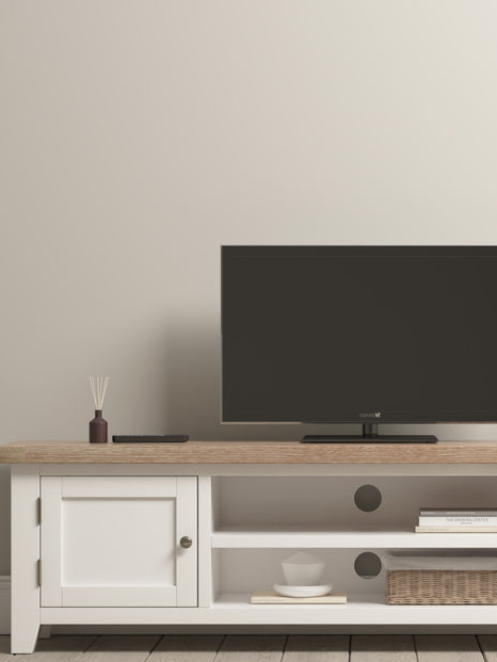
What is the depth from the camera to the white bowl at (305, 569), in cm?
297.9
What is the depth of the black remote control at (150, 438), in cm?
295.3
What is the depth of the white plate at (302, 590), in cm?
292.6
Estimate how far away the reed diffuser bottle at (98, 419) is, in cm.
299.4
